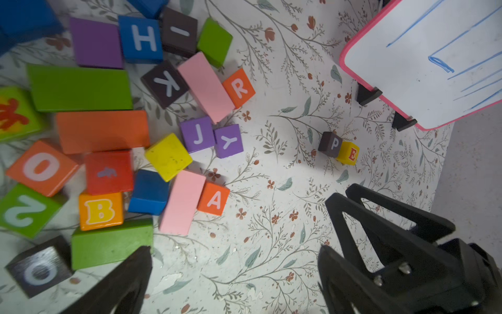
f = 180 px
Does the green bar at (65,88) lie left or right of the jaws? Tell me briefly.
Left, I think.

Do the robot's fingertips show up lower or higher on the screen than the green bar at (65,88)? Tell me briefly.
In the photo, the robot's fingertips appear lower than the green bar at (65,88).

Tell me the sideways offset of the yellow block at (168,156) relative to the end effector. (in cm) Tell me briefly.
Probably 6.0 centimetres left.

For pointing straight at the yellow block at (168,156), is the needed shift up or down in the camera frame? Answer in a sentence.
Shift up, then it points at the yellow block at (168,156).

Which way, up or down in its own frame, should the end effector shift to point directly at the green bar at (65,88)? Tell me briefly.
The gripper should go up.

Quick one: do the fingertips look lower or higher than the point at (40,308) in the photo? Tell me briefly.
The fingertips are higher in the photo.

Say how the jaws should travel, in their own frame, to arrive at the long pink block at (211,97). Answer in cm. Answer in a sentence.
It's 2.7 centimetres left, 5.7 centimetres up and 12.0 centimetres forward in the gripper's frame.

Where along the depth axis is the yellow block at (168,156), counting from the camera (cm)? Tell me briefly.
Around 15.1 centimetres.

